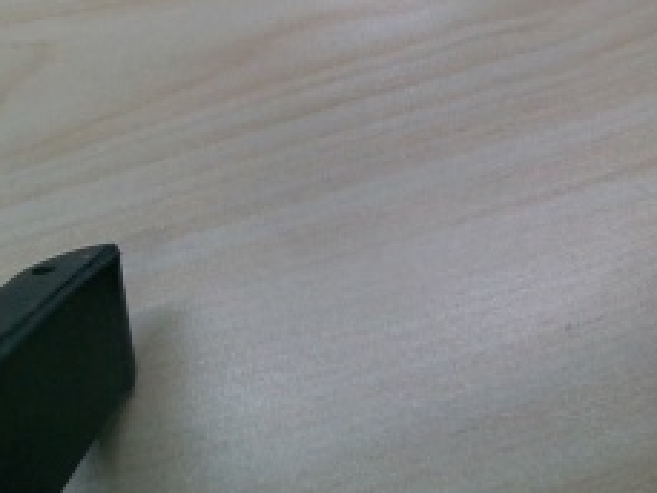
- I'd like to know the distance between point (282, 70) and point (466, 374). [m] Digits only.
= 0.070
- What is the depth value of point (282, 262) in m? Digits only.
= 0.108
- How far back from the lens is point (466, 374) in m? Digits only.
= 0.098
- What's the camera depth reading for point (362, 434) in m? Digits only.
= 0.095
